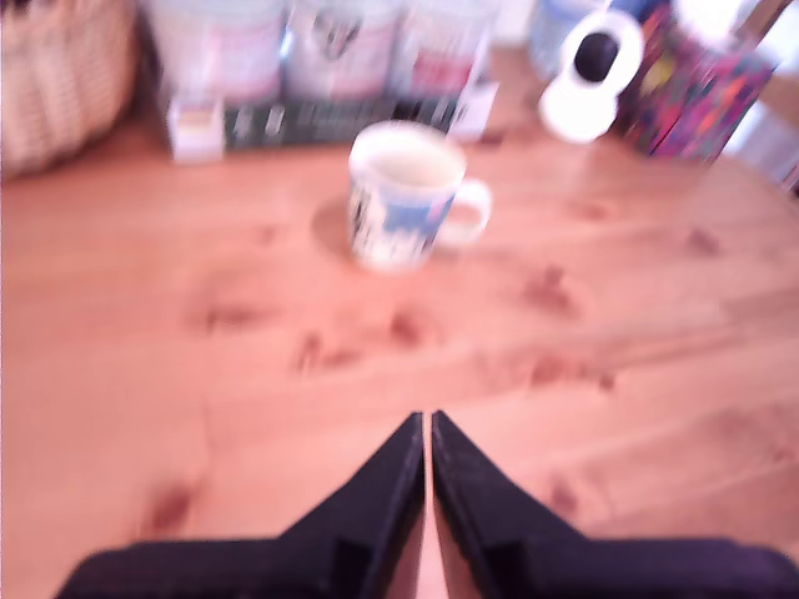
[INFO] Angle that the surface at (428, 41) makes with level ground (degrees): 87
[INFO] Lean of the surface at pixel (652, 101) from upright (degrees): 1
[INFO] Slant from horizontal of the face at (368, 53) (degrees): 90
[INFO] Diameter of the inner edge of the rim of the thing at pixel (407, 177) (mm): 75
